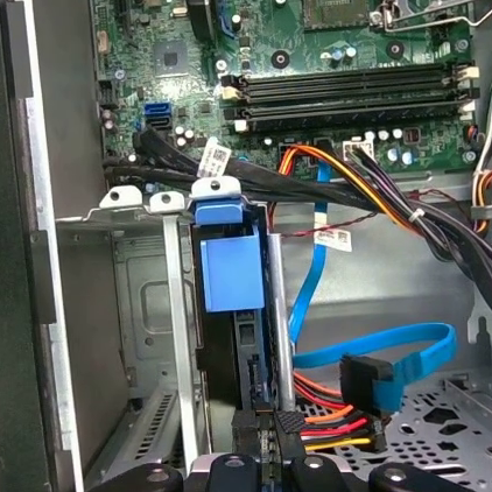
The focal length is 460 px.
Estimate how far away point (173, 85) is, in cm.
30.2
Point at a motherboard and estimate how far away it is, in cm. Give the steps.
Pixel: (264, 62)
Endpoints: (96, 71), (476, 71)
Span in pixels = 476 - 96 = 380 px
Real span ≈ 24.0 cm
Depth = focal length · real span / span in pixels = 460 · 24.0 / 380 = 29.1 cm
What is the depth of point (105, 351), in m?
0.273
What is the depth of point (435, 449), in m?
0.239
